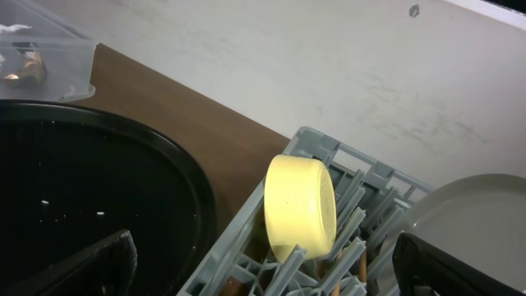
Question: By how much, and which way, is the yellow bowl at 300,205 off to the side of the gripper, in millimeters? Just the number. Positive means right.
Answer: +35

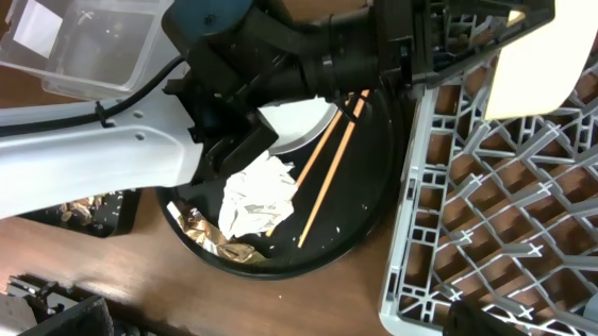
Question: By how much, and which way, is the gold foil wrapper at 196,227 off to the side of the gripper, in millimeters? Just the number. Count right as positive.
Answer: -109

